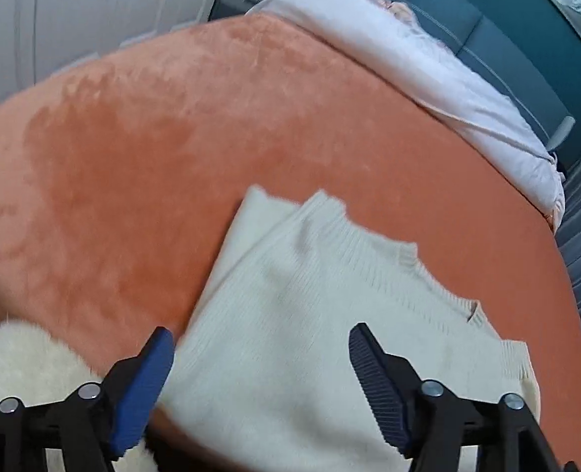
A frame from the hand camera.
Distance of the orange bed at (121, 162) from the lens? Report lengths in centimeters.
About 28.3 centimeters
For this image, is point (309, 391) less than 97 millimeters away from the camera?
No
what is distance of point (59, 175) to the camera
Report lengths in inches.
About 9.3 inches
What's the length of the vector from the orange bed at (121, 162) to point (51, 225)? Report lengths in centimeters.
About 10.5 centimeters
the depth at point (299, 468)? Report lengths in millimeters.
About 177 millimeters
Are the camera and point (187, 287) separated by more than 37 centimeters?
No
